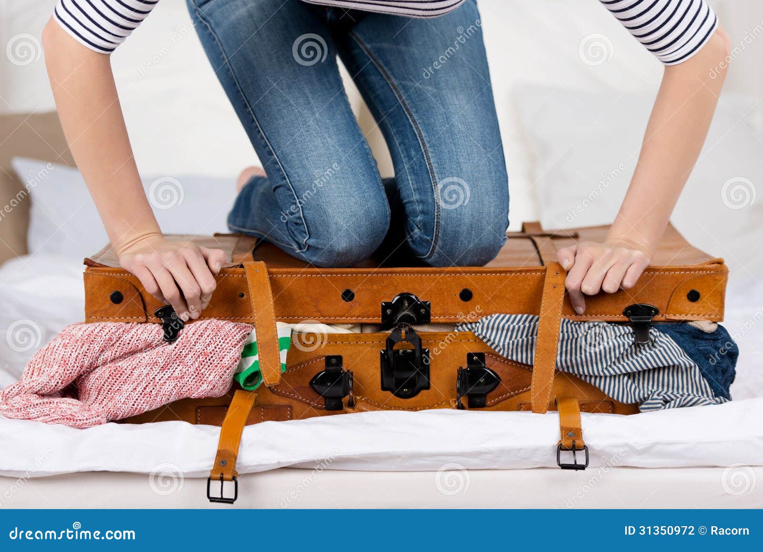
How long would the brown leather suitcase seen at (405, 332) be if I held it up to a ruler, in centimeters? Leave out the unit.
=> 64.9
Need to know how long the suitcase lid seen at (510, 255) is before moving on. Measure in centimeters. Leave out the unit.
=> 75.1
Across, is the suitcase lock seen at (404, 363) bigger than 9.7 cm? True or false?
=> false
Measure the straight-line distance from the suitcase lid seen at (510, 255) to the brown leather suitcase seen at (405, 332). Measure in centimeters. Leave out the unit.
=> 26.0
